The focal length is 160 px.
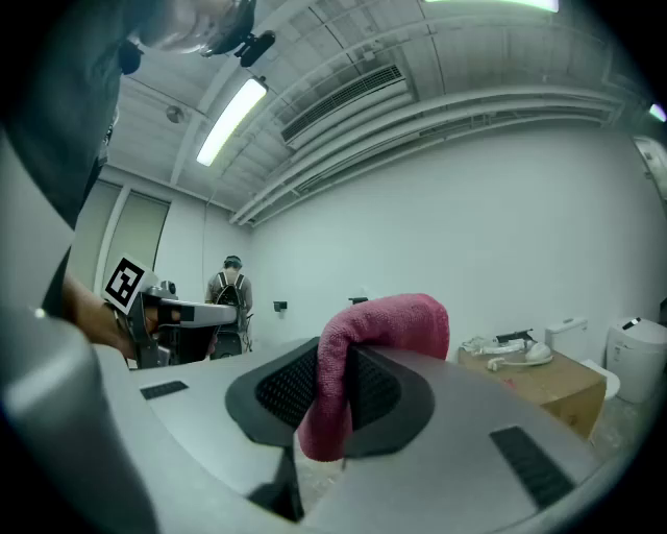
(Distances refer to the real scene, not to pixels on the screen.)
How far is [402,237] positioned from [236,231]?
8.755 ft

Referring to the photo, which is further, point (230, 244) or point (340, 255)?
point (230, 244)

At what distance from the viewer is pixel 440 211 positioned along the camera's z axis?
1.139 metres

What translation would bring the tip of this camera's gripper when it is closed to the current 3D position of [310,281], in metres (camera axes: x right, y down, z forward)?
(-0.262, 0.155, 1.652)

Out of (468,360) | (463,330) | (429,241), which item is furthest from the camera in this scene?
(429,241)

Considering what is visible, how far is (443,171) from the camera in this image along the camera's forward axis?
1.152 meters

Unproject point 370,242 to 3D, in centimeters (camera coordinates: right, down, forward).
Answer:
(34.2, -18.8, 144.4)

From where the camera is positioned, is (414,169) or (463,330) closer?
(463,330)

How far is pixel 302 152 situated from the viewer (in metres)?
1.435

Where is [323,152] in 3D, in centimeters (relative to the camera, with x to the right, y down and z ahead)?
(-10.1, -107.5, 136.2)

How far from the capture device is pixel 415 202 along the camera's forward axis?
49.86 inches

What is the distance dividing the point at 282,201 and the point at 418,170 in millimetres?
1882

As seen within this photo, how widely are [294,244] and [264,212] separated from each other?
1117 mm

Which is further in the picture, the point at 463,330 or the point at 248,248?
the point at 248,248

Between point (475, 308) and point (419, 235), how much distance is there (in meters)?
0.714

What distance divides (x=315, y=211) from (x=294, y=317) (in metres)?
1.330

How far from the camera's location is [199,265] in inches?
76.67

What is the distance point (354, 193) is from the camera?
164.1 centimetres

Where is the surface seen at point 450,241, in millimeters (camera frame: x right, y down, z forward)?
(914, -166, 1067)

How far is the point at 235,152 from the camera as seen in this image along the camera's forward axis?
1576mm

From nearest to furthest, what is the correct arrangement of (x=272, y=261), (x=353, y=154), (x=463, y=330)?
1. (x=463, y=330)
2. (x=353, y=154)
3. (x=272, y=261)

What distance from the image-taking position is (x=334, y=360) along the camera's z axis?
87 millimetres

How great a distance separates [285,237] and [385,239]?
4.643 feet

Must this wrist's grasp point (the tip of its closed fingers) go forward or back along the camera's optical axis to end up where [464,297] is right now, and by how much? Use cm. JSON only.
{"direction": "forward", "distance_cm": 84.4}

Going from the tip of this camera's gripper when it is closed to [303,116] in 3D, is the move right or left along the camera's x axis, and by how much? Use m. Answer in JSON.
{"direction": "left", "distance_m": 0.277}

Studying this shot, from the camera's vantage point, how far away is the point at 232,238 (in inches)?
96.86

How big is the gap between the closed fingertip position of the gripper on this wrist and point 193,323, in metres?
0.173
